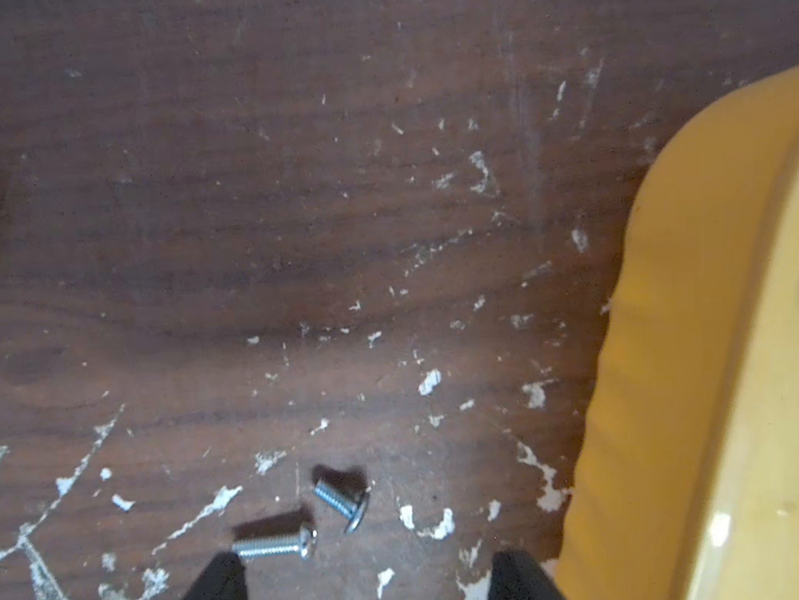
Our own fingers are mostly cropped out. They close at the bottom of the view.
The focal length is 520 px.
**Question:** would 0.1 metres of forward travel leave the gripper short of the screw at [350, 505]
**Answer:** no

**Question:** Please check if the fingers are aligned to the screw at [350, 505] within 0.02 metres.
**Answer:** no

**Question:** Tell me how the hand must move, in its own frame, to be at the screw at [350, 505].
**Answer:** left by 0.004 metres, down by 0.030 metres, forward by 0.042 metres

